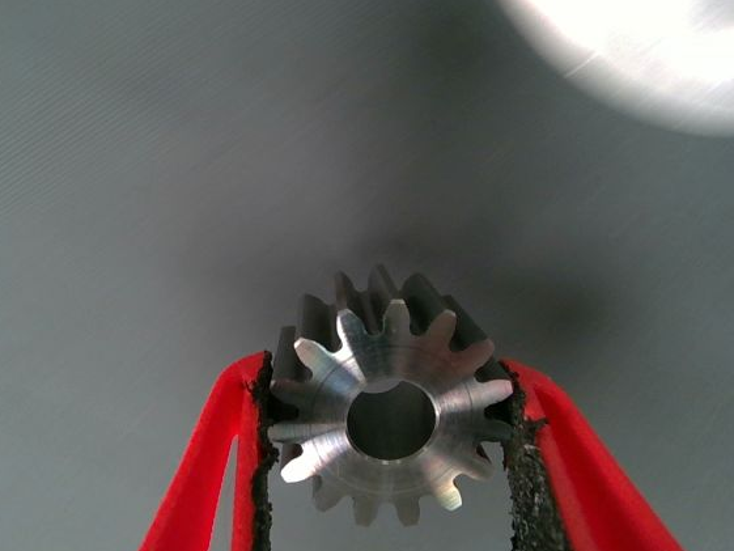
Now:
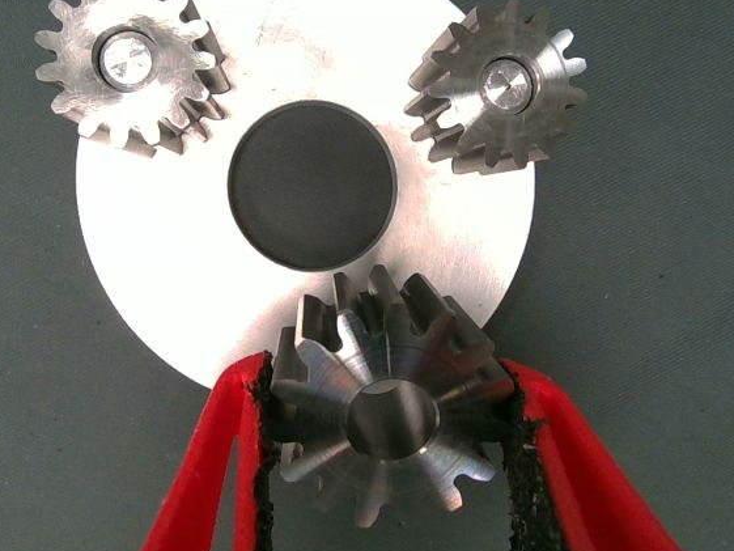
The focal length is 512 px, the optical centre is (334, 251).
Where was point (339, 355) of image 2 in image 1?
moved
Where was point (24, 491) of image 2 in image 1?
[352, 252]
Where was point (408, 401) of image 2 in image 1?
moved
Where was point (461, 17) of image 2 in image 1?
out of view
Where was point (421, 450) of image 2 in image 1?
moved
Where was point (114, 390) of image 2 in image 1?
[466, 121]
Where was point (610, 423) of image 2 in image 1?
out of view
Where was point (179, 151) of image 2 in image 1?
out of view
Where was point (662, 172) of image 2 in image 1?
out of view
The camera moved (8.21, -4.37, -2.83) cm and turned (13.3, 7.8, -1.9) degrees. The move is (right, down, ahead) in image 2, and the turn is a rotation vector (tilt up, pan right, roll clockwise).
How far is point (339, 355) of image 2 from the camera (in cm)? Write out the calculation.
In image 1: it moved, so can't triangulate
Depth ≈ 8.4 cm
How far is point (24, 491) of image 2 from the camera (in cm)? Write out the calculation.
In image 1: (352, 252)
Lens distortion: small
Without the rotation = (352, 252) rotated by (-13.3, -7.8, 1.9) degrees = (279, 373)
Disparity in x = 279 - 24 = 255 px
Pixels from centre = 279 - 334 = -55 px
Depth = (focal length × move right - pixels from centre × move ahead) / disparity = (512 × 8.21 - (-55) × (-2.83)) / 255 = (4203.52 - 155.65) / 255 = 4047.87 / 255 = 15.9 cm
